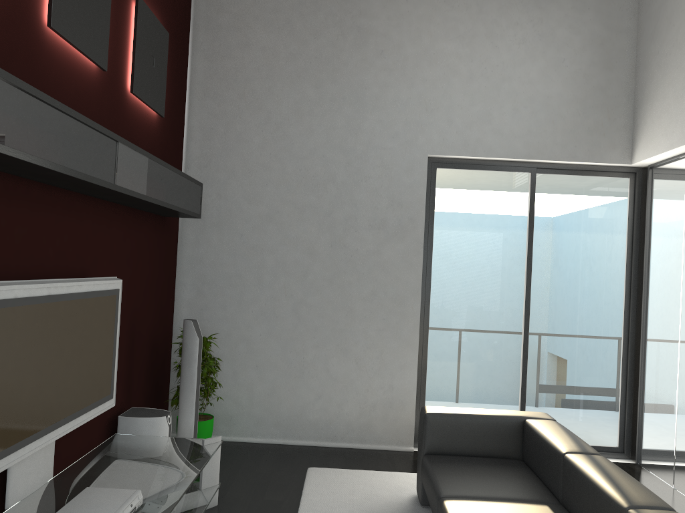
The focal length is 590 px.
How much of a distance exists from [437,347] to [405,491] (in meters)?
1.51

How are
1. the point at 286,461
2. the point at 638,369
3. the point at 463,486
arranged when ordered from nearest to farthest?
1. the point at 463,486
2. the point at 286,461
3. the point at 638,369

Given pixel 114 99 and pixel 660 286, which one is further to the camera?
pixel 660 286

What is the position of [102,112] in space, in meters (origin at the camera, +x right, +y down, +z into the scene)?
(-1.50, -0.90, 3.70)

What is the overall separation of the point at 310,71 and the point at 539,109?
2.13 metres

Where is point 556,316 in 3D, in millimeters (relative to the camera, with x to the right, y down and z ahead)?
(1992, 562, 5511)

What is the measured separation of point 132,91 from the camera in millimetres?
4049

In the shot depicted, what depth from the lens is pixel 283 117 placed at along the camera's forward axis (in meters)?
5.46

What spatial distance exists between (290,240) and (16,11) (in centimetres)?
306

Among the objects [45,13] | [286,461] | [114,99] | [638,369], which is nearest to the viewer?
[45,13]

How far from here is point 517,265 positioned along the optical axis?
5499 mm

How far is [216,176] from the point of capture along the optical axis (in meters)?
5.45

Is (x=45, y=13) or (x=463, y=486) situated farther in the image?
(x=463, y=486)

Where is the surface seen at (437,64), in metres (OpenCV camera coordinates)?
(0.87, -1.76, 5.44)

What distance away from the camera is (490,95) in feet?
17.8

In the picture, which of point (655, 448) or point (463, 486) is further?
point (655, 448)

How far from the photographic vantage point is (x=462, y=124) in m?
5.43

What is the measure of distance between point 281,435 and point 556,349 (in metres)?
2.66

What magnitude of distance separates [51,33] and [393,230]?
126 inches

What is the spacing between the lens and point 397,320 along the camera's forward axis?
213 inches

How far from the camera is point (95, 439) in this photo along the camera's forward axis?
3.86 metres

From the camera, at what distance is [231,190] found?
545 cm

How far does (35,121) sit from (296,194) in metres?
3.15
